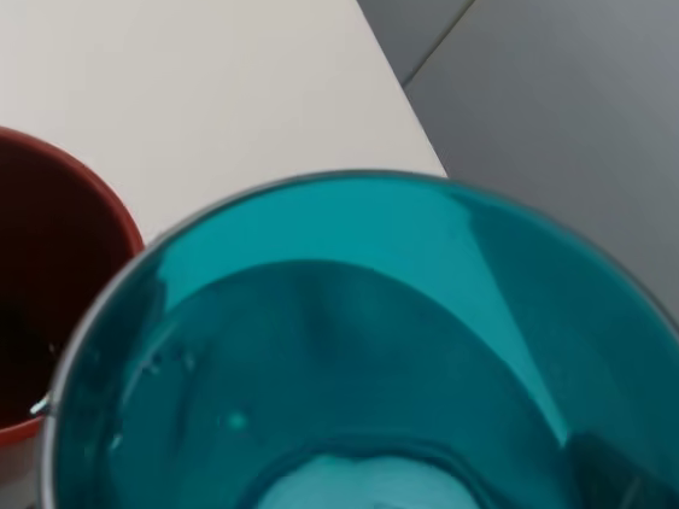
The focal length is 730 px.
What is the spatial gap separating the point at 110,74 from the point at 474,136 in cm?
24.3

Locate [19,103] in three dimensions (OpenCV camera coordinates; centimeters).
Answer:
(-12.6, -6.0, 29.4)

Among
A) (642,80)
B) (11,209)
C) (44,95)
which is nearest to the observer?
(11,209)

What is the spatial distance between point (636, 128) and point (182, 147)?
24.8 cm

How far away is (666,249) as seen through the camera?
1.359 ft

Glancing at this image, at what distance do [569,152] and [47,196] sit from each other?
12.41 inches

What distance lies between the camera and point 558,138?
437mm

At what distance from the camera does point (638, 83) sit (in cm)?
40.1

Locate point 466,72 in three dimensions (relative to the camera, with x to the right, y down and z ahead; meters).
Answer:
(0.080, -0.115, 0.470)

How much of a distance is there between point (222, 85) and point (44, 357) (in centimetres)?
14.9

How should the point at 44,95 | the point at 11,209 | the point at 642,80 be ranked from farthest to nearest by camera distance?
the point at 642,80
the point at 44,95
the point at 11,209

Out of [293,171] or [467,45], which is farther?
[467,45]

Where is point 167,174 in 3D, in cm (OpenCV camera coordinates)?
(-7.2, -3.4, 30.9)

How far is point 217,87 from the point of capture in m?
0.339

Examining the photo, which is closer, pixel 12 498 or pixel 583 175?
pixel 12 498

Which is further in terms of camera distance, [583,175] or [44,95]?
[583,175]

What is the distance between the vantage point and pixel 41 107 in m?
0.298

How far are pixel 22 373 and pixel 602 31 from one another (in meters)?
0.338

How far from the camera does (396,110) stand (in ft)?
1.263

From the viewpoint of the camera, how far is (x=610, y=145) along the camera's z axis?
16.49 inches

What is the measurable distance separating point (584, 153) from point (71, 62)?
28.1 cm

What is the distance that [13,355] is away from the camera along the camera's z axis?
0.256 m

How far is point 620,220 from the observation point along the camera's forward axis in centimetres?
42.5
